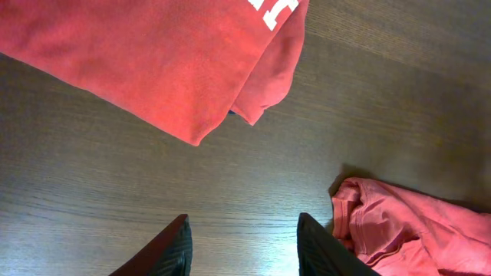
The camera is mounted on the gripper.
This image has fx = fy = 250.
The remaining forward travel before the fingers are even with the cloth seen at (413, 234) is 205 millimetres.
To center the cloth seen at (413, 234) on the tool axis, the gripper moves 258 millimetres right and 228 millimetres down.
